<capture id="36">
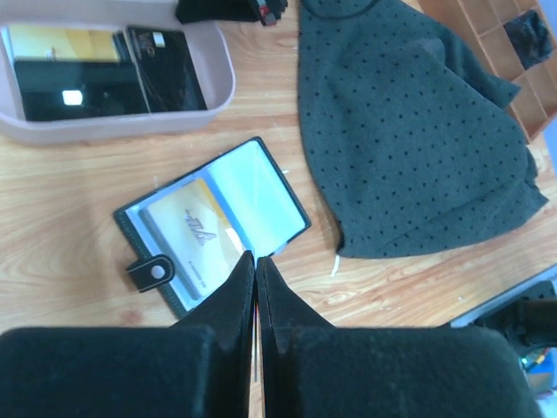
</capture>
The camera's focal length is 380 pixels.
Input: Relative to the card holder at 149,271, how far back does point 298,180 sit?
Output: around 0.126m
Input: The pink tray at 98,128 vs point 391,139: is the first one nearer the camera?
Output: yes
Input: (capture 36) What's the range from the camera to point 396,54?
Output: around 0.429m
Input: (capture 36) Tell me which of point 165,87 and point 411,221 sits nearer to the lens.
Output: point 165,87
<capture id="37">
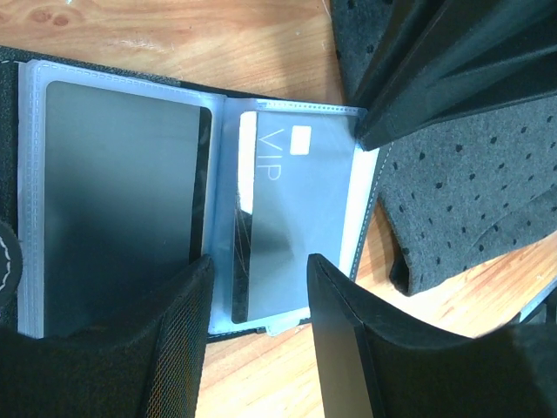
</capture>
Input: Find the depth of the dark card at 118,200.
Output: around 0.119m
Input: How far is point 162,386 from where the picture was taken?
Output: around 0.079m
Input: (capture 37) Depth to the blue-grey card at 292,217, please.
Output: around 0.154m
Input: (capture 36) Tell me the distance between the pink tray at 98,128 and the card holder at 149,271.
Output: around 0.113m
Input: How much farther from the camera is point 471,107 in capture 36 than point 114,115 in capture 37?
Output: 0.338m
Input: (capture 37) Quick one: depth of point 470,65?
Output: around 0.128m
